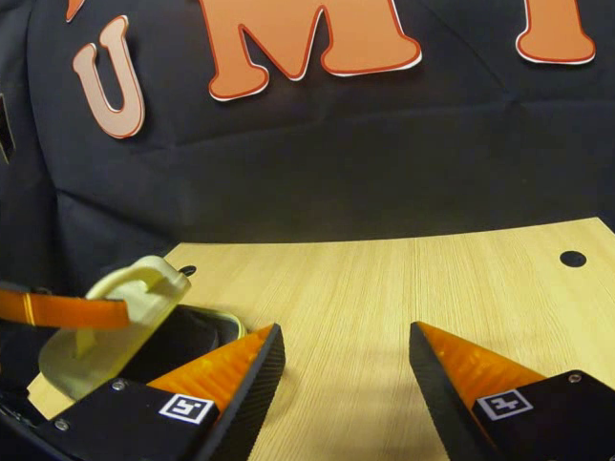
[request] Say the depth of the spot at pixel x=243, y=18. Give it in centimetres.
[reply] 37.2 centimetres
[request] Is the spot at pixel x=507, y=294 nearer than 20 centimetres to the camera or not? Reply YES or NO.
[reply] NO
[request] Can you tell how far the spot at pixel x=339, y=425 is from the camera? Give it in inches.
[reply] 12.1 inches
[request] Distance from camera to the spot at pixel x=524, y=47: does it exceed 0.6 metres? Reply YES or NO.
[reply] NO
